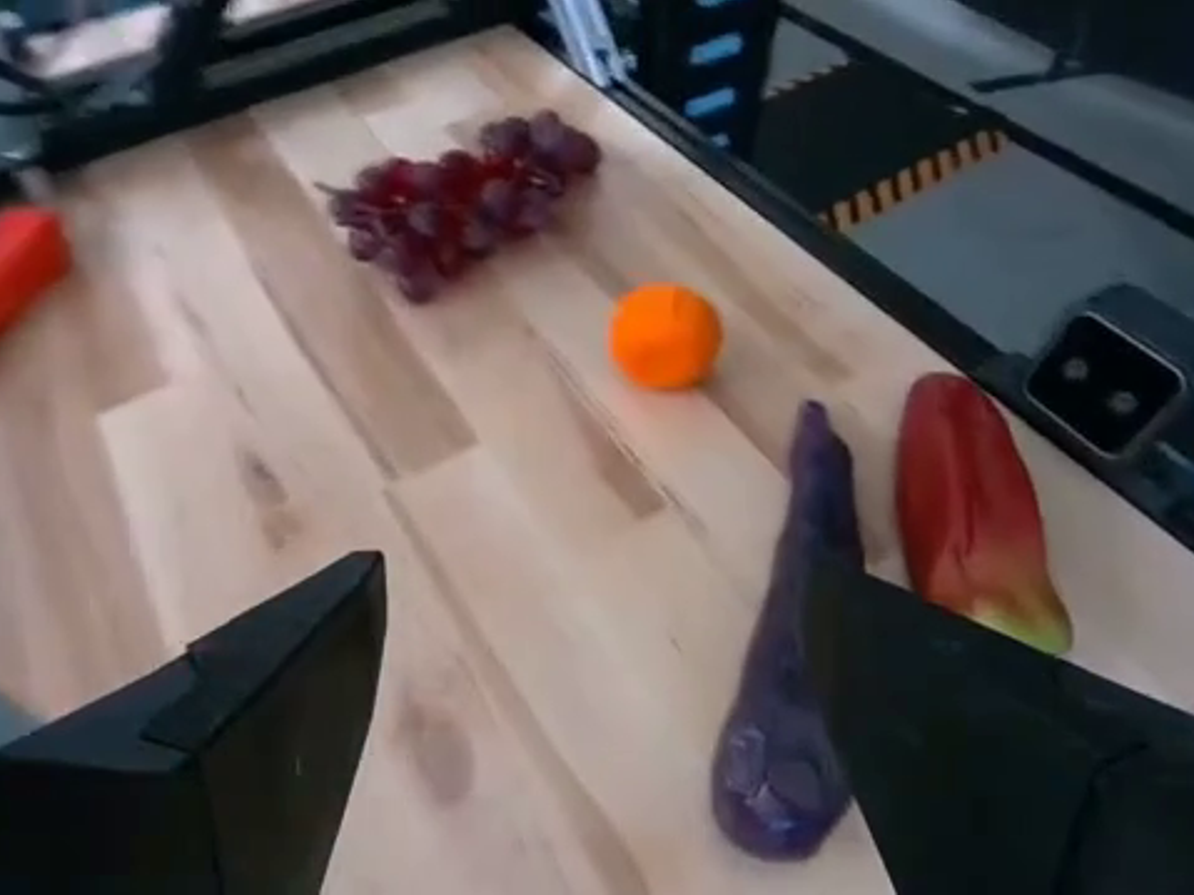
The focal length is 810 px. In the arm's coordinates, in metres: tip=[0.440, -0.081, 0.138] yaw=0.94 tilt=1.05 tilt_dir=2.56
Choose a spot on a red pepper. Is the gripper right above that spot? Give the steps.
Red pepper: pixel (978, 507)
Where the gripper would land: (619, 864)
Offset right in the picture ≈ 0.119 m
Offset up in the picture ≈ 0.092 m
Picture right, in the arm's axes = (cos(yaw), sin(yaw)) = (cos(0.94), sin(0.94)) = (0.590, 0.808)
Picture up, in the arm's axes = (-sin(yaw), cos(yaw)) = (-0.808, 0.590)
Move = offset right × picture right + offset up × picture up = 0.119 × (0.590, 0.808) + 0.092 × (-0.808, 0.590) = (-0.004, 0.150) m
Goal = tip + move = (0.440, -0.081) + (-0.004, 0.150) = (0.436, 0.069) m
Length of the move = √((-0.004)² + 0.150²) = 0.150 m
Lined up (within 0.02 m)? 0.150 ≥ 0.02, so no
